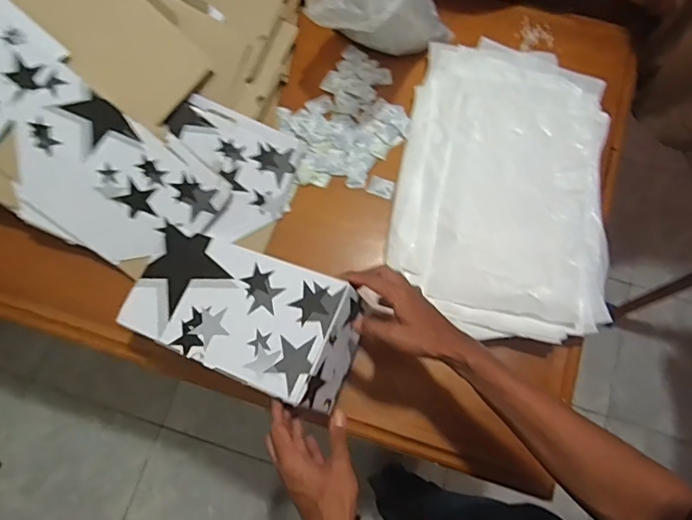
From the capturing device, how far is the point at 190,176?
71.7 cm

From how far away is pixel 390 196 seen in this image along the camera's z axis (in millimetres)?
774

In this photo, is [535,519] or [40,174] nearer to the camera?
[535,519]

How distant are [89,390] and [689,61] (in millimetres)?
1612

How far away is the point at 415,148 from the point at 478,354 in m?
0.377

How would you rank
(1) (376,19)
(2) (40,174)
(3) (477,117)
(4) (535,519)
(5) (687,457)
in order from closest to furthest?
(4) (535,519)
(1) (376,19)
(2) (40,174)
(3) (477,117)
(5) (687,457)

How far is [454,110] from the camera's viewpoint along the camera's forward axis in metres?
0.778

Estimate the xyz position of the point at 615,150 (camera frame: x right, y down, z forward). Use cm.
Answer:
(42.9, -17.4, 77.7)

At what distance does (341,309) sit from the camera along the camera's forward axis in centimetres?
57.3

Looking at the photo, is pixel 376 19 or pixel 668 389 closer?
pixel 376 19

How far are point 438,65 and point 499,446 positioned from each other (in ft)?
1.887

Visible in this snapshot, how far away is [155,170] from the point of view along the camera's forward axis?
28.04 inches

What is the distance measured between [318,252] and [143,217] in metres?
0.258

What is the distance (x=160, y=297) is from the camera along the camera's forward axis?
0.642 meters

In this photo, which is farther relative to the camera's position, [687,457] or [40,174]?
[687,457]

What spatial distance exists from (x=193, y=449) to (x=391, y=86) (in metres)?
1.081

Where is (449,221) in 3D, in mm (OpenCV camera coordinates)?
(154, -58, 741)

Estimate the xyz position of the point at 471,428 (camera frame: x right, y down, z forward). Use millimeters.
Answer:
(174, 233, 693)

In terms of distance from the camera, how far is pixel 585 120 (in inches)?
30.05

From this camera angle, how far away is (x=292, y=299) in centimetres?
58.9

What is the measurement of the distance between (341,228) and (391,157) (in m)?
0.138

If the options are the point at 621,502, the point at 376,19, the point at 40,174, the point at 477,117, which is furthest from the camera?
the point at 477,117

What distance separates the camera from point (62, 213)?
72.0 cm
